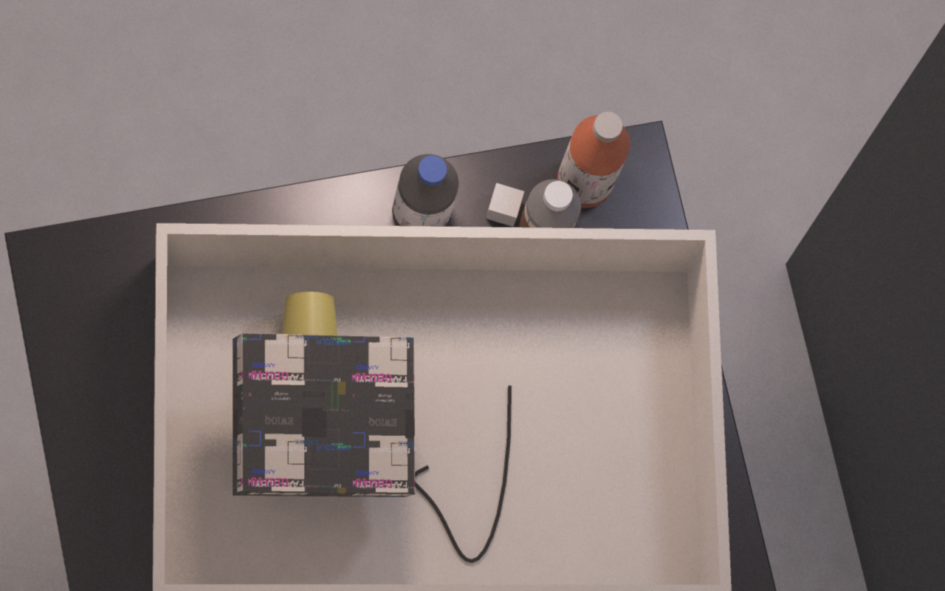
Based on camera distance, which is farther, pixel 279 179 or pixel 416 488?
pixel 279 179

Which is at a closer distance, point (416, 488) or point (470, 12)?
point (416, 488)

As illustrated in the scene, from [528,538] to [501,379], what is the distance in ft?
0.587

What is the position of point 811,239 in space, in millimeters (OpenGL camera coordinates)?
(449, 74, -4184)

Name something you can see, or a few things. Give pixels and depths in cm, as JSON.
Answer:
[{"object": "block", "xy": [504, 205], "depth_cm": 348.7}, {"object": "box", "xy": [323, 416], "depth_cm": 330.4}]

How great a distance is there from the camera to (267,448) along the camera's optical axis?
3.284 meters

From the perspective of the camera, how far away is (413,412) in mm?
3331

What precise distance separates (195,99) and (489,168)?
893 millimetres

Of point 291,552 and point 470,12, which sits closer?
point 291,552

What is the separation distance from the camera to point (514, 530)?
3.412 m

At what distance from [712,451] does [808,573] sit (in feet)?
2.984

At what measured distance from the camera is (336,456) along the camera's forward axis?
3302 mm

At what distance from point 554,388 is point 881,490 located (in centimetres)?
75.8

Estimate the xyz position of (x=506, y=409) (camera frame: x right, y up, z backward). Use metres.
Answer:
(0.037, -0.124, -3.450)

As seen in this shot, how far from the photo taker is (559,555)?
3409mm

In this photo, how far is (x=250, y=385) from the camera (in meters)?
3.287

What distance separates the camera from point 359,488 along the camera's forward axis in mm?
3305

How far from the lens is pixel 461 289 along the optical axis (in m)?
3.484
